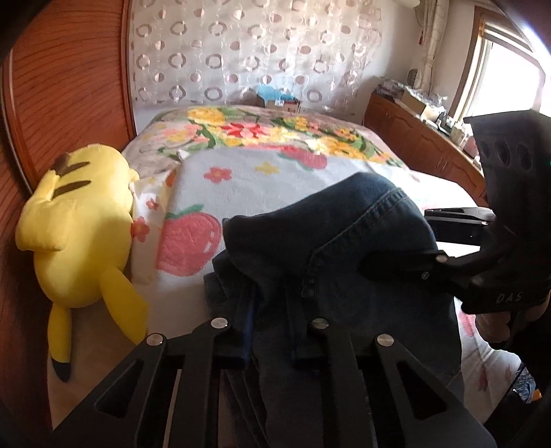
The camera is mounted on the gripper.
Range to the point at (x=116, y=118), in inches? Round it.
roughly 26 in
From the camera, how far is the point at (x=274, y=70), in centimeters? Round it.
roughly 150 cm
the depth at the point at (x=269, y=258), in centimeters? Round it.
roughly 11 cm
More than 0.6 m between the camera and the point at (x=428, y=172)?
yep
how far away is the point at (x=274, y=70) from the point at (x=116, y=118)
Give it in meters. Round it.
roughly 1.44 m
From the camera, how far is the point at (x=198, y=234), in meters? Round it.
roughly 0.18 m
